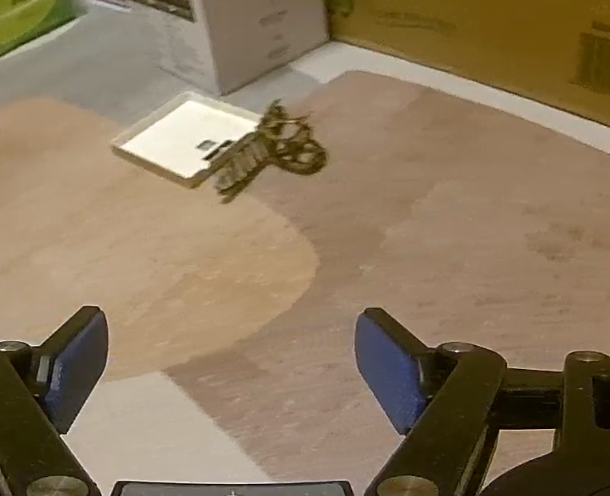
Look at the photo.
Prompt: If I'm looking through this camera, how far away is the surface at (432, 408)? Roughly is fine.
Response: ~80 mm.

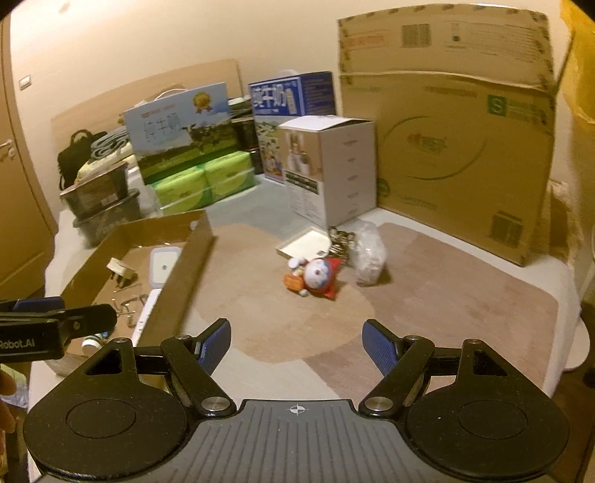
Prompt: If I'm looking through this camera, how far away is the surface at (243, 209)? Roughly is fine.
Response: ~613 mm.

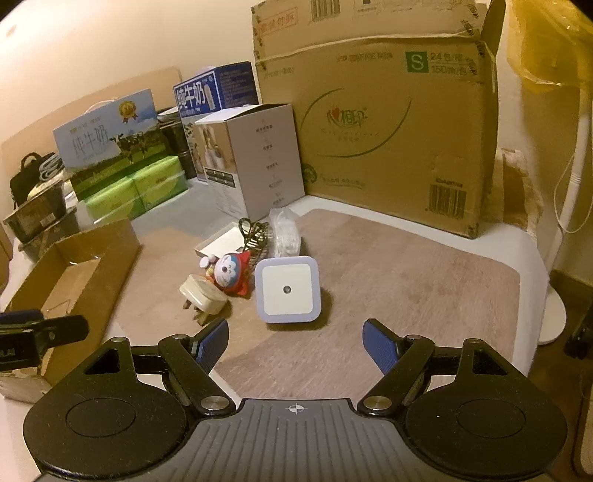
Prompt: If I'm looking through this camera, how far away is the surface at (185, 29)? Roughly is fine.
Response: ~1229 mm.

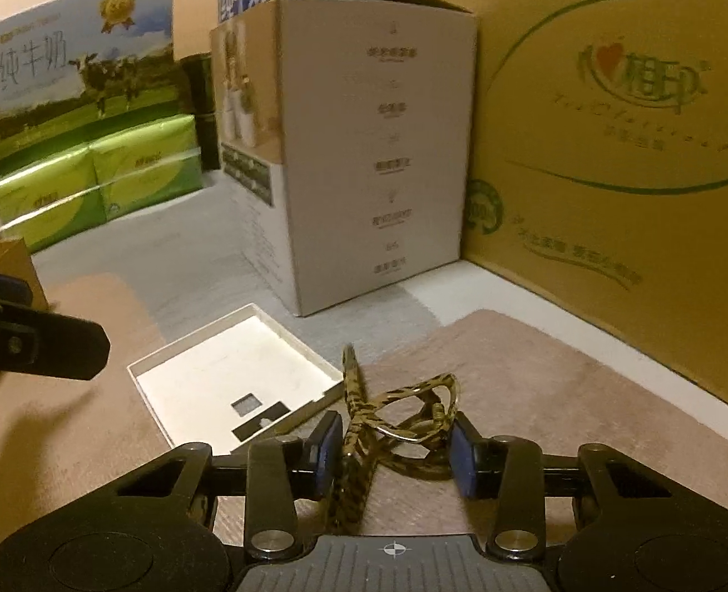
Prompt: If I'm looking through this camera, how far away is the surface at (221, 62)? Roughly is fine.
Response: ~230 mm.

